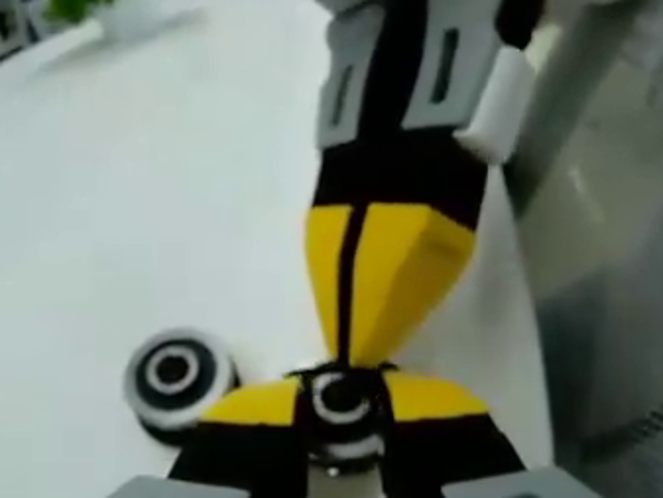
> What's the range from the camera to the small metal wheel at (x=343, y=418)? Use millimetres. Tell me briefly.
It's about 121 millimetres away.
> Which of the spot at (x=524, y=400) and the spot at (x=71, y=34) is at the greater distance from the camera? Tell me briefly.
The spot at (x=71, y=34) is further.
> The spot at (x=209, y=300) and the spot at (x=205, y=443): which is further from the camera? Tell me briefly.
The spot at (x=209, y=300) lies farther out.
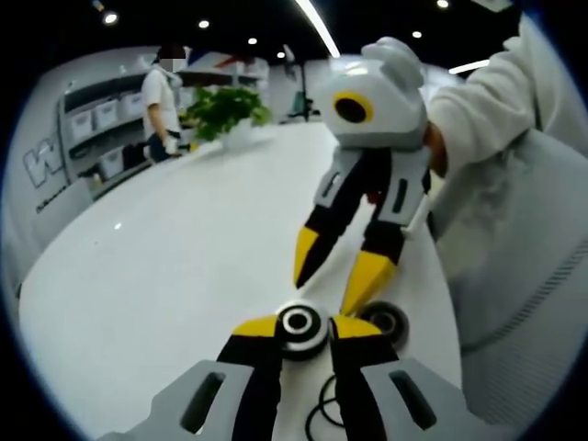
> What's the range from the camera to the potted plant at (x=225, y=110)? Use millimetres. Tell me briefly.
It's about 602 millimetres away.
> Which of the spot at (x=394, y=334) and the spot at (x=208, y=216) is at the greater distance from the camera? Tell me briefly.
The spot at (x=208, y=216) is further.
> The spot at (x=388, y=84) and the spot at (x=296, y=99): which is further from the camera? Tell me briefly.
The spot at (x=296, y=99) lies farther out.
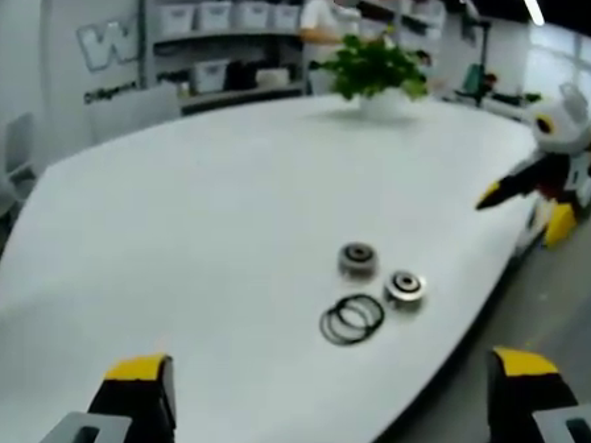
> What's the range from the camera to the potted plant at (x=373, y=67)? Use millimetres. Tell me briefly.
It's about 780 millimetres away.
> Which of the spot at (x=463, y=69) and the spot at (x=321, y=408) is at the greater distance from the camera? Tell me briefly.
The spot at (x=463, y=69) is further.
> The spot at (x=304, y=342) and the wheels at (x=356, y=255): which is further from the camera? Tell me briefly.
The wheels at (x=356, y=255) lies farther out.
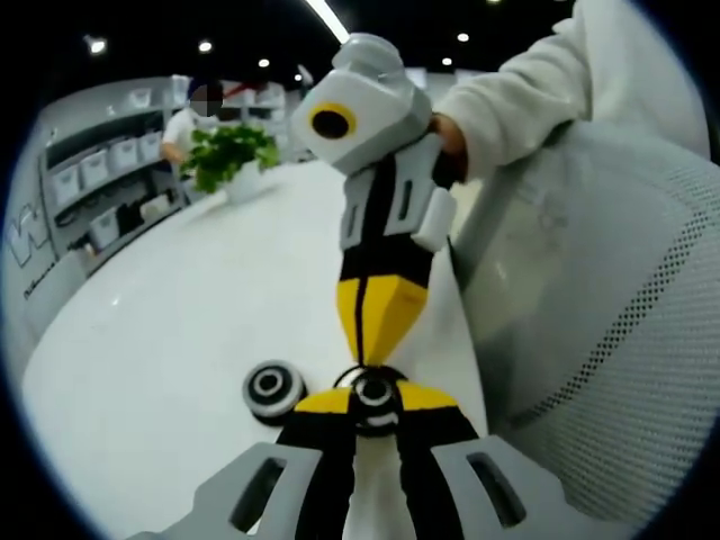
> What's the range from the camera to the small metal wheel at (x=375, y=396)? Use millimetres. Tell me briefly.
It's about 121 millimetres away.
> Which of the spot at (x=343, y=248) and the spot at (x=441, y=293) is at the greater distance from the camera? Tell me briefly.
The spot at (x=441, y=293) is further.
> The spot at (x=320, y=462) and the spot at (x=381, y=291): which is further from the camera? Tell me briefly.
The spot at (x=381, y=291) lies farther out.
